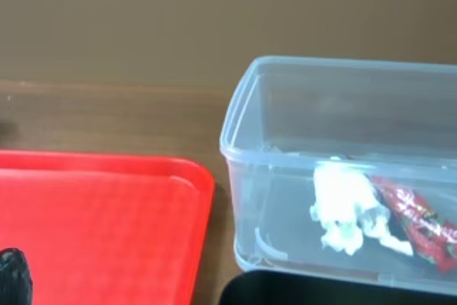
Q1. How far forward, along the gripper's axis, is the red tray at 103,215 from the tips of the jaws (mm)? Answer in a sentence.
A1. The along-axis distance from the fingertips to the red tray at 103,215 works out to 245 millimetres.

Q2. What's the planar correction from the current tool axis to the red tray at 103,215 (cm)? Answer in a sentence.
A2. The in-plane displacement from the gripper axis to the red tray at 103,215 amounts to 12.8 centimetres left and 18.0 centimetres down.

